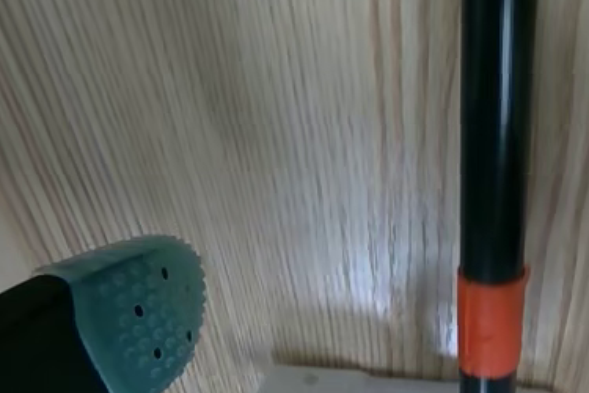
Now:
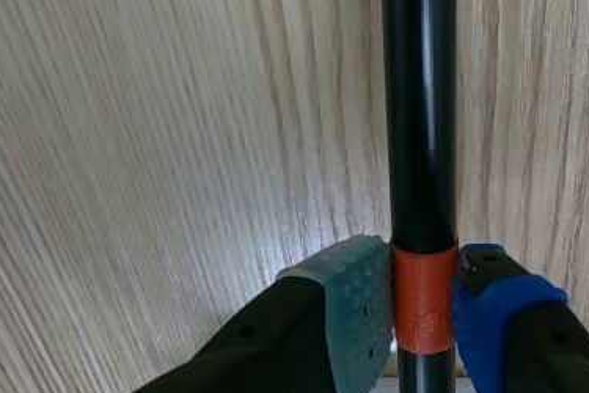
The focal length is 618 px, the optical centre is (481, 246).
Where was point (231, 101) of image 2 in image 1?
[338, 112]
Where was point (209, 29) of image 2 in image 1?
[326, 41]
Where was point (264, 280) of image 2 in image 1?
[348, 285]
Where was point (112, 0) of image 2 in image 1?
[233, 8]
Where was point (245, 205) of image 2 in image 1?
[340, 211]
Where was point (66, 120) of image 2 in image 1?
[175, 120]
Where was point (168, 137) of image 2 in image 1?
[272, 142]
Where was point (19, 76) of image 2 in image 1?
[135, 75]
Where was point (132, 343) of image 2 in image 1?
[213, 334]
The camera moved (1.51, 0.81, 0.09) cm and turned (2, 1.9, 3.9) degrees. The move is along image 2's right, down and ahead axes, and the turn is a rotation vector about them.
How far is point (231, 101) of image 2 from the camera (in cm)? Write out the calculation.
Same point in image 1: (338, 112)
Lens distortion: small
With the camera's turn undone = (338, 112) rotated by (-2, -1.9, -3.9) degrees = (309, 144)
Disparity in x = 309 − 231 = 78 px
Pixels from centre = 309 − 481 = -172 px
Depth = (focal length × move right − pixels from centre × move ahead) ÷ disparity = (618 × 1.51 − (-172) × 0.09) ÷ 78 = (933.18 − (-15.48)) ÷ 78 = 948.66 ÷ 78 = 12.2 cm
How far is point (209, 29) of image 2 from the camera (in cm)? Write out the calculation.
Same point in image 1: (326, 41)
Lens distortion: small
With the camera's turn undone = (326, 41) rotated by (-2, -1.9, -3.9) degrees = (293, 75)
Disparity in x = 293 − 209 = 84 px
Pixels from centre = 293 − 481 = -188 px
Depth = (focal length × move right − pixels from centre × move ahead) ÷ disparity = (618 × 1.51 − (-188) × 0.09) ÷ 84 = (933.18 − (-16.92)) ÷ 84 = 950.1 ÷ 84 = 11.3 cm
